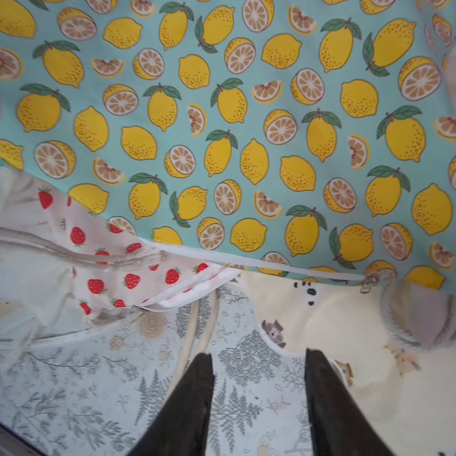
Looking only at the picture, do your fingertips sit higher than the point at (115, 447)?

Yes.

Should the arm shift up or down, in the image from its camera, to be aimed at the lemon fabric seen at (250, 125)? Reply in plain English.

Move the hand up.

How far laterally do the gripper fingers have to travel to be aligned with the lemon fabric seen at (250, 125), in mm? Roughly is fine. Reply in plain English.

Probably 6 millimeters left.

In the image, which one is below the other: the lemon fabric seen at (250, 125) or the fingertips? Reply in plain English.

In the image, the fingertips are below the lemon fabric seen at (250, 125).

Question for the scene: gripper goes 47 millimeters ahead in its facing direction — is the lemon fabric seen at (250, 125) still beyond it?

yes

